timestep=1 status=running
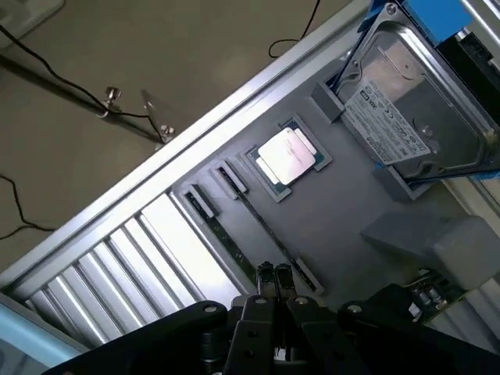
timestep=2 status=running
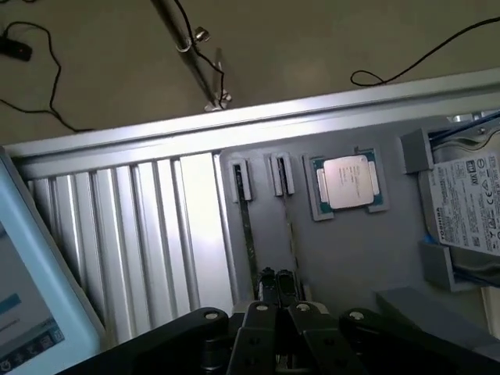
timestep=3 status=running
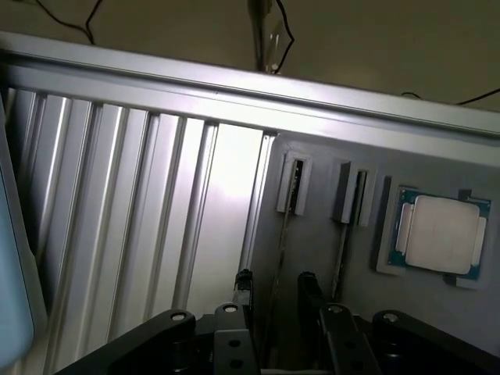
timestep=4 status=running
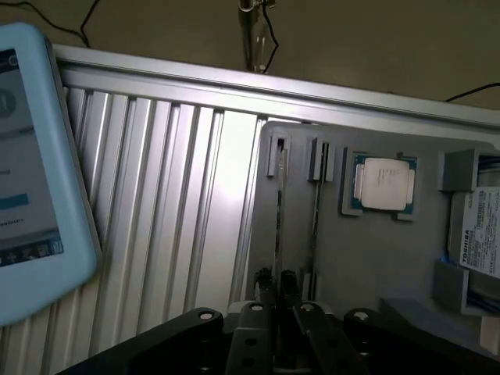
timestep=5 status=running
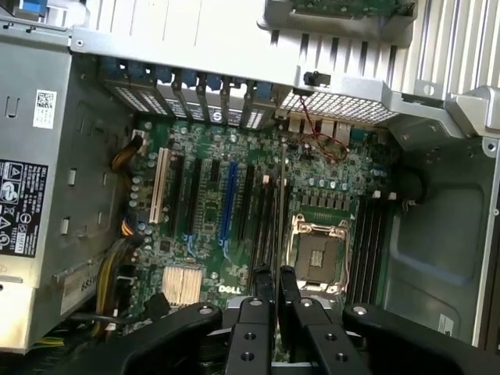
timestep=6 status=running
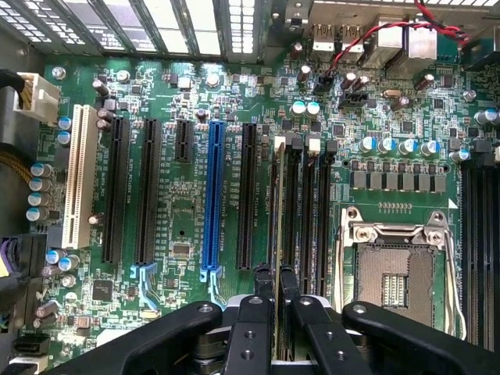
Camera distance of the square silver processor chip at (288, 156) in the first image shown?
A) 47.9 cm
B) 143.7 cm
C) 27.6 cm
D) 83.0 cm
C
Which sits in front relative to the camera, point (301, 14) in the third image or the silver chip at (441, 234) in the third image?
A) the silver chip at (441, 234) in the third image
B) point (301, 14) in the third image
A
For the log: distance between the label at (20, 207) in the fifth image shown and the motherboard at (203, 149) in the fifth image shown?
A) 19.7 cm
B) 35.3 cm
A
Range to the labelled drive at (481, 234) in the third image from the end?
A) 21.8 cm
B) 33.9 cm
A
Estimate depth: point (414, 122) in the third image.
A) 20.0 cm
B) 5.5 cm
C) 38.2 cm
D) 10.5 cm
A
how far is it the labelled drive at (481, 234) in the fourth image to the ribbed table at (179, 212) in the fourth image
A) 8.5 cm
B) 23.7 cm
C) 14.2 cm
B
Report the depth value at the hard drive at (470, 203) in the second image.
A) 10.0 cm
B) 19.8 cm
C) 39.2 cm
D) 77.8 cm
B
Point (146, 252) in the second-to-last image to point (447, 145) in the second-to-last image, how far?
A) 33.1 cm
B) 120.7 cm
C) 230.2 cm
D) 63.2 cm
A
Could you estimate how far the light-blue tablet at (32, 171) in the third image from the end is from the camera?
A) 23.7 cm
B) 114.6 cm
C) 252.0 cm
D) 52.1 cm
A
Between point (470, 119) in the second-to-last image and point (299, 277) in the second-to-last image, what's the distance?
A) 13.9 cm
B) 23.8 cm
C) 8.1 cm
B
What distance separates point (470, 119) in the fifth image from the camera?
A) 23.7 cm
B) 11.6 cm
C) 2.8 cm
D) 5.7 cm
A
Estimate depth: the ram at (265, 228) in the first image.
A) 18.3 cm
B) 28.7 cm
B
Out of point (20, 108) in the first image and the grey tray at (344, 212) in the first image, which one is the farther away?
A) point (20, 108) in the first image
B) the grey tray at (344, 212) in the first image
A
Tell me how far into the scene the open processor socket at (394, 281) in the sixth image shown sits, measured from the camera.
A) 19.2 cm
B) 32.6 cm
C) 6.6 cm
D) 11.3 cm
A
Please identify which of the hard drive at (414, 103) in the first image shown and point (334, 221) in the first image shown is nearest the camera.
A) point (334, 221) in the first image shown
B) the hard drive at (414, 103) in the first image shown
B
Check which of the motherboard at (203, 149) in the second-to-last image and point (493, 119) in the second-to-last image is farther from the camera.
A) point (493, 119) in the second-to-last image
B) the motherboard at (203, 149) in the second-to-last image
B
